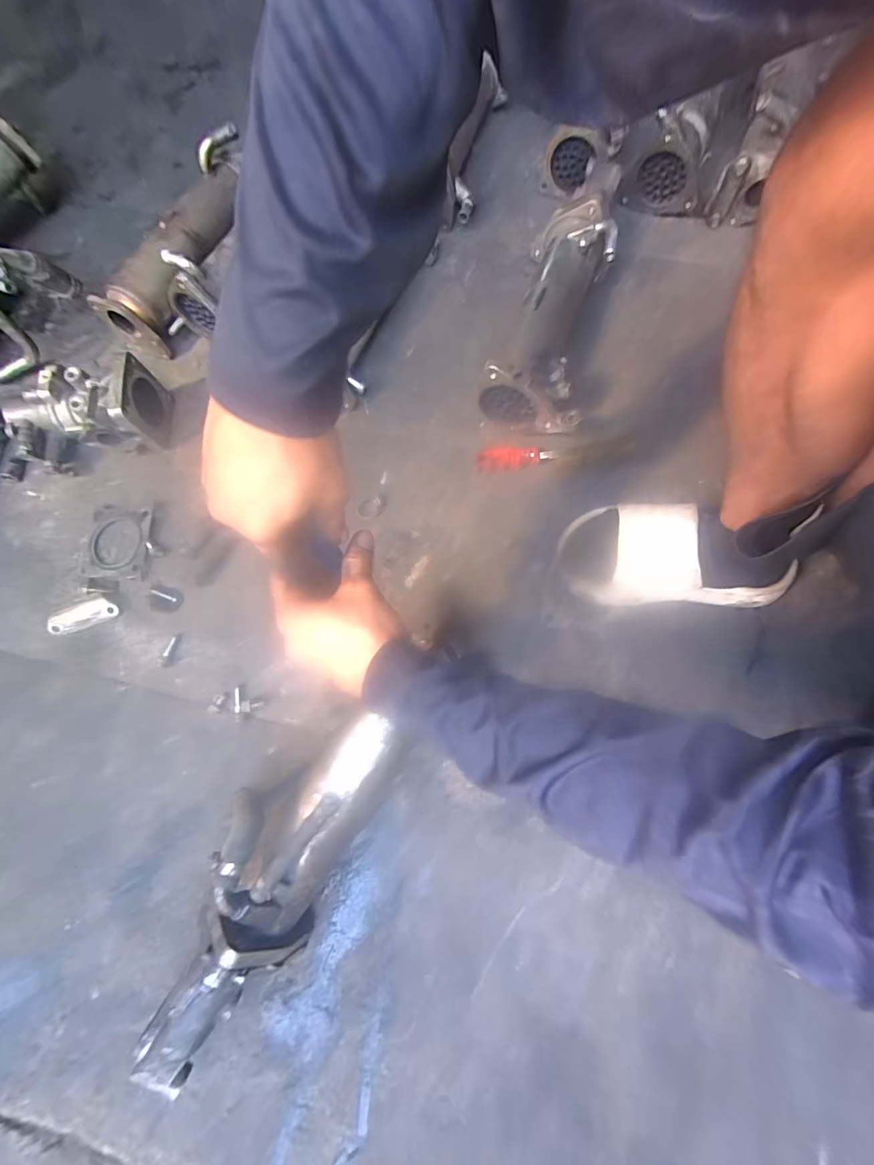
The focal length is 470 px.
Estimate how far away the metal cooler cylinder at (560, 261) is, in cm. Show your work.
Edges: (602, 136), (537, 432)
Actual size ≈ 43.0 cm
Apparent size = √((602 − 537)² + (432 − 136)²) = 303 px
Distance = focal length × actual size ÷ apparent size = 470 × 43.0 ÷ 303 = 66.7 cm
